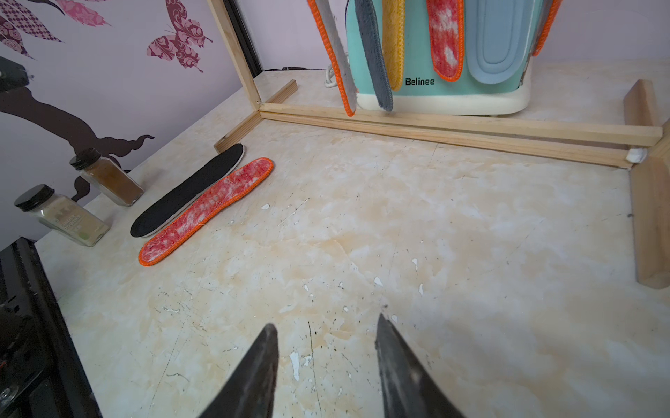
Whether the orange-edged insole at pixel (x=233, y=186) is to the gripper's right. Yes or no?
No.
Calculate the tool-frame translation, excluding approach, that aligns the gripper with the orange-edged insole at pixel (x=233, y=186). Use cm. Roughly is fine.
left by 16, down by 7
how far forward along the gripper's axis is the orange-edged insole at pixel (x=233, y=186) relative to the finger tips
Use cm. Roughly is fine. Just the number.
30
